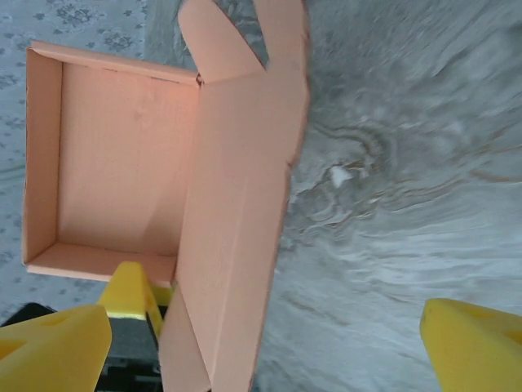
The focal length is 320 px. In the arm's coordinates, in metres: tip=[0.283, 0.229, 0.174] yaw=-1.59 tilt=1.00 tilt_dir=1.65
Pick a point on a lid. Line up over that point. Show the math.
Lid: pixel (237, 205)
Spot straight below the gripper: (512, 176)
Gap right in the image ~ -0.046 m
Gap up in the image ~ 0.008 m (measured parallel to the ground, though from here the point appears below the landing spot)
Image right, in the arm's axes = (cos(yaw), sin(yaw)) = (cos(-1.59), sin(-1.59)) = (-0.019, -1.000)
Image up, in the arm's axes = (-sin(yaw), cos(yaw)) = (1.000, -0.019)
Move = gap right * image right + gap up * image up = -0.046 * (-0.019, -1.000) + 0.008 * (1.000, -0.019) = (0.009, 0.046) m
Goal = tip + move = (0.283, 0.229) + (0.009, 0.046) = (0.292, 0.275) m
Length of the move = sqrt(0.009**2 + 0.046**2) = 0.047 m
Lined up already (within 0.02 m)? 0.047 >= 0.02, so no
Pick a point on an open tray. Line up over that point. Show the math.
Open tray: pixel (115, 163)
Spot straight below the gripper: (512, 176)
Gap right in the image ~ -0.195 m
Gap up in the image ~ -0.020 m (measured parallel to the ground, though from here the point appears above the landing spot)
Image right, in the arm's axes = (cos(yaw), sin(yaw)) = (cos(-1.59), sin(-1.59)) = (-0.019, -1.000)
Image up, in the arm's axes = (-sin(yaw), cos(yaw)) = (1.000, -0.019)
Move = gap right * image right + gap up * image up = -0.195 * (-0.019, -1.000) + (-0.020) * (1.000, -0.019) = (-0.016, 0.195) m
Goal = tip + move = (0.283, 0.229) + (-0.016, 0.195) = (0.267, 0.424) m
Length of the move = sqrt((-0.016)**2 + 0.195**2) = 0.196 m
Lined up already (within 0.02 m)? 0.196 >= 0.02, so no
